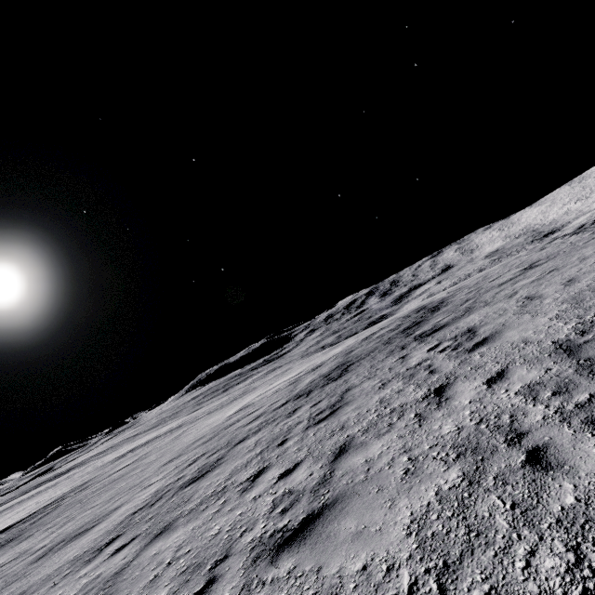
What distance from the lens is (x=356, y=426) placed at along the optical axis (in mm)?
6180

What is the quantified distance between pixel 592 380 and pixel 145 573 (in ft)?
23.2

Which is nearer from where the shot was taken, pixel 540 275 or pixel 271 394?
pixel 540 275

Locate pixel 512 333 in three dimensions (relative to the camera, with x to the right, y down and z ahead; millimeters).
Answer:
(4923, 819, 6805)

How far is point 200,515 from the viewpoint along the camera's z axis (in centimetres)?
584

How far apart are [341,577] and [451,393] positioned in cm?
362

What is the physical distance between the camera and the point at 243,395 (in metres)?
24.9

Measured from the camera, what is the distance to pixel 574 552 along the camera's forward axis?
2.08 meters

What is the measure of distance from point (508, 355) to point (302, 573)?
5120mm

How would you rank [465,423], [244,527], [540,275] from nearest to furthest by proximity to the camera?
1. [465,423]
2. [244,527]
3. [540,275]

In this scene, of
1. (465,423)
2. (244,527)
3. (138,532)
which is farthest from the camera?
(138,532)

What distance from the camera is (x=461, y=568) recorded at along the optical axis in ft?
7.72

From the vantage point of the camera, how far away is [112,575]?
5.27 metres

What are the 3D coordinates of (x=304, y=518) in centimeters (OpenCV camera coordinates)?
(9, 298, 401)

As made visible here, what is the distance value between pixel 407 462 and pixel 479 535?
1527 millimetres

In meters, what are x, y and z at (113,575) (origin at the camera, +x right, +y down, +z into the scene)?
(-3.23, 4.90, 5.23)

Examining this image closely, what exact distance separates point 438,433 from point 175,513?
603cm

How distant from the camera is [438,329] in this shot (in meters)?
11.3

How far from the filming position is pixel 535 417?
361 centimetres

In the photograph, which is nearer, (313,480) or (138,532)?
(313,480)

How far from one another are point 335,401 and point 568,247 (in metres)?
15.0

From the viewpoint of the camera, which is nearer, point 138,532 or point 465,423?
point 465,423

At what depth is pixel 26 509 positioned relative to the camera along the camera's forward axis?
2208cm
